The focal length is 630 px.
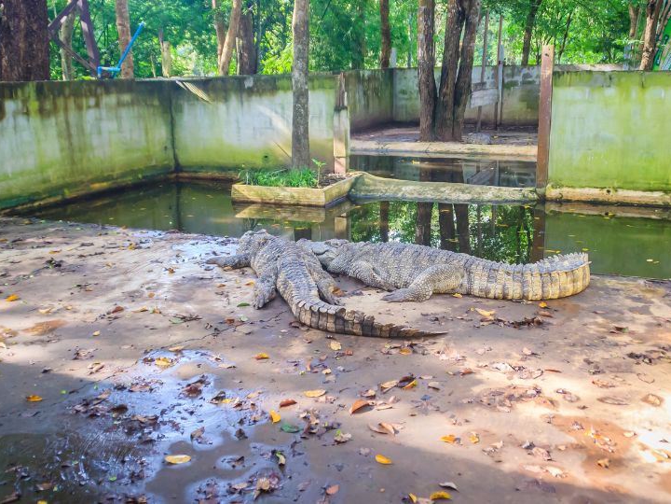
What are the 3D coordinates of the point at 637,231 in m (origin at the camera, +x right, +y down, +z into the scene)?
(4.26, -0.30, 8.88)

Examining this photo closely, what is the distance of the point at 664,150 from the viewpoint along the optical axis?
992 centimetres

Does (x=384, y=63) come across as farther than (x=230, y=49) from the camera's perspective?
Yes

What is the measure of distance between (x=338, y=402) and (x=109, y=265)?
158 inches

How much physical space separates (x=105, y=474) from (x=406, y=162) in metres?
12.6

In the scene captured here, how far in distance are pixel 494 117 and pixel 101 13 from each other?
1517 centimetres

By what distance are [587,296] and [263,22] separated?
1962 centimetres

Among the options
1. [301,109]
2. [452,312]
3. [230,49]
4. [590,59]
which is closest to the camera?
[452,312]

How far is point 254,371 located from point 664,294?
4.02 meters

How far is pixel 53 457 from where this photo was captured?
348 cm

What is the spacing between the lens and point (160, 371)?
4.48m

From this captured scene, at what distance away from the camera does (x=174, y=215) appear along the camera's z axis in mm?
10653

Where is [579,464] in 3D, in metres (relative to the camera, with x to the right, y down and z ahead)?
(1.28, 1.11, 3.31)

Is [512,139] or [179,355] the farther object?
[512,139]

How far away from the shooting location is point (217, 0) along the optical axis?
19543 mm

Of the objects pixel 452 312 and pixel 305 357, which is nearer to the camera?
pixel 305 357

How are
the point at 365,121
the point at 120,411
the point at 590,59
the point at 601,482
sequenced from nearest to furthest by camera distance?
1. the point at 601,482
2. the point at 120,411
3. the point at 365,121
4. the point at 590,59

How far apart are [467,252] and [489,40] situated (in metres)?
44.4

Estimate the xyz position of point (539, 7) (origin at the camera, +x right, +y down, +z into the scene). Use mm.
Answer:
(6439, -7706, 19953)

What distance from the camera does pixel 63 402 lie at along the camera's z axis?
4052mm

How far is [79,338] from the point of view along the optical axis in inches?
199

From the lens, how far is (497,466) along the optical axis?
331 cm

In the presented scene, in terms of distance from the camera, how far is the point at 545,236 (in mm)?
8768
